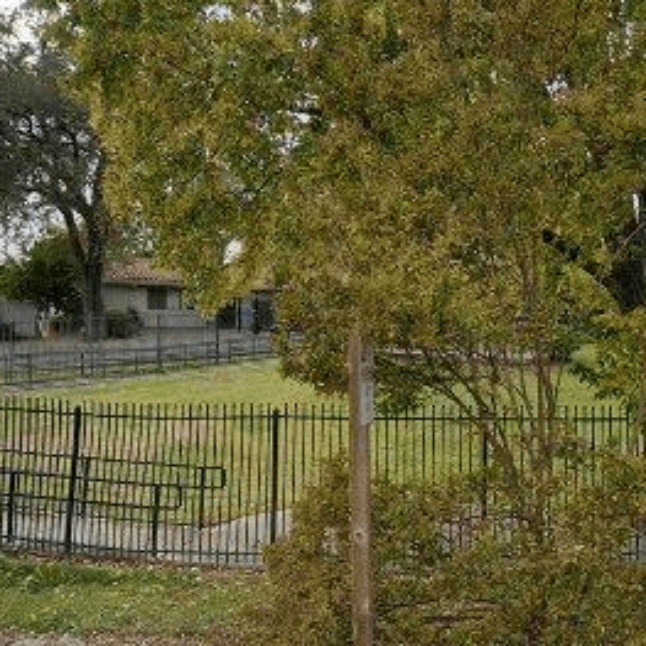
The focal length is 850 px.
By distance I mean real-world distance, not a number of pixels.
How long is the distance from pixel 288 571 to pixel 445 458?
29.1 ft

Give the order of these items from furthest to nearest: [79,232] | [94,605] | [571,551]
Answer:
[79,232] → [94,605] → [571,551]

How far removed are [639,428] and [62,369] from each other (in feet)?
94.8

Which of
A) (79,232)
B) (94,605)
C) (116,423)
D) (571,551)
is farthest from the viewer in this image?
(79,232)

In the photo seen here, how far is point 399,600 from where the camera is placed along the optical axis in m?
4.11

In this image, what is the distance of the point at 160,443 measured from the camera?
13.8m

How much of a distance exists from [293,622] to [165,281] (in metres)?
56.6

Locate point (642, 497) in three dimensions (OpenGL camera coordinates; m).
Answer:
(1.48, -0.81, -3.70)

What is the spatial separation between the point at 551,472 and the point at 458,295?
41.5 inches

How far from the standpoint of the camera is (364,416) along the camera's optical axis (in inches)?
153

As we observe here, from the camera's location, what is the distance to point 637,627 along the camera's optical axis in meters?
3.62

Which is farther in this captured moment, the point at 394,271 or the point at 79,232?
the point at 79,232

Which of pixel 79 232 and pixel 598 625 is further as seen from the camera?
pixel 79 232

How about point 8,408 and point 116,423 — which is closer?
point 8,408

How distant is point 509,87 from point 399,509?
2.20 metres

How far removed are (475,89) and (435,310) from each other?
140cm

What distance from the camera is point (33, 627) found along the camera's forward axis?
23.8 feet

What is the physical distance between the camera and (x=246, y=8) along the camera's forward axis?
29.1ft

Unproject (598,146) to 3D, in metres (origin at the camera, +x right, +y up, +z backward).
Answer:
(1.41, 0.90, -4.17)

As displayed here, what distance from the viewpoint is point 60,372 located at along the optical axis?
30.8 m

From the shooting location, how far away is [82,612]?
748 cm

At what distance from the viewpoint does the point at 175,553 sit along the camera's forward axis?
30.3ft

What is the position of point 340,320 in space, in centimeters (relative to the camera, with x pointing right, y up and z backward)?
(10, 1, -389)
